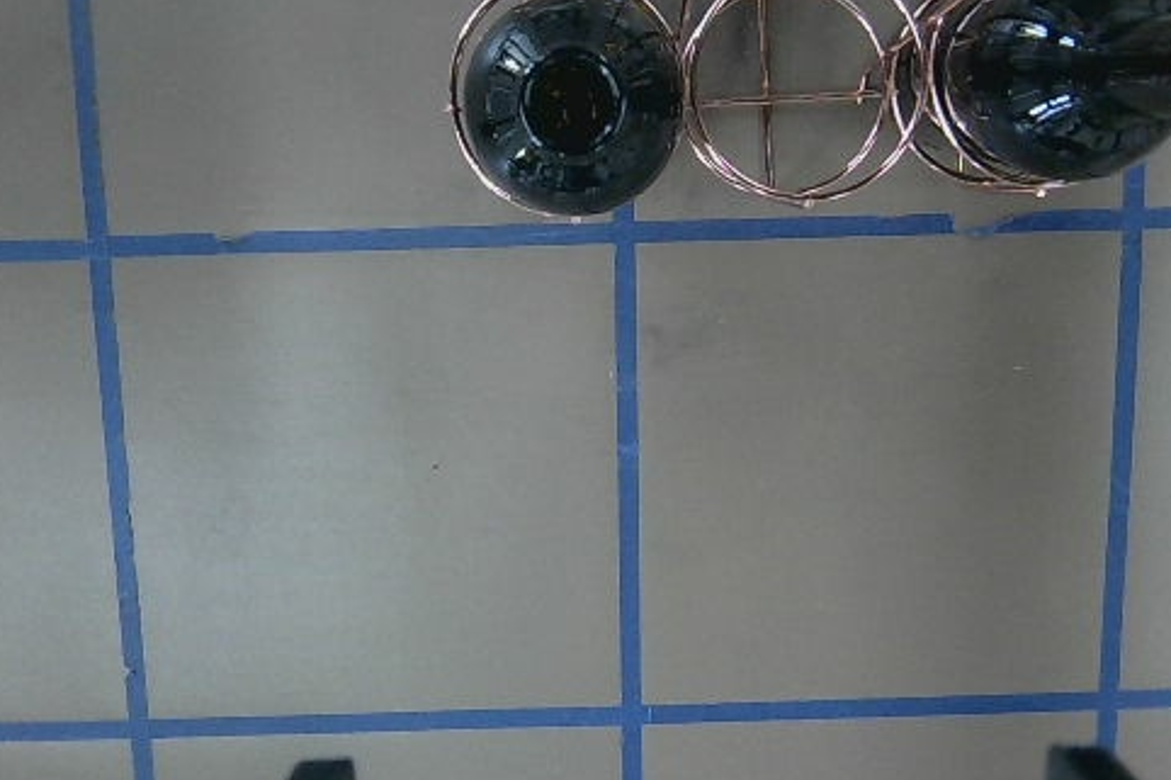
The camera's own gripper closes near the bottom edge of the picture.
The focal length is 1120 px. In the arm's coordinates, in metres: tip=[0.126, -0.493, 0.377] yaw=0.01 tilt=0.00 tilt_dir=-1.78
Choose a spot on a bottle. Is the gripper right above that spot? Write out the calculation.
Bottle: pixel (574, 71)
Going straight down, the gripper lands at: (638, 409)
Offset right in the image: about -0.019 m
Offset up in the image: about 0.117 m
Image right, in the arm's axes = (cos(yaw), sin(yaw)) = (cos(0.01), sin(0.01)) = (1.000, 0.010)
Image up, in the arm's axes = (-sin(yaw), cos(yaw)) = (-0.010, 1.000)
Move = offset right * image right + offset up * image up = -0.019 * (1.000, 0.010) + 0.117 * (-0.010, 1.000) = (-0.020, 0.117) m
Target = tip + move = (0.126, -0.493) + (-0.020, 0.117) = (0.106, -0.376) m
Distance to move = sqrt((-0.020)^2 + 0.117^2) = 0.119 m
Lined up (within 0.02 m)? 0.119 >= 0.02, so no
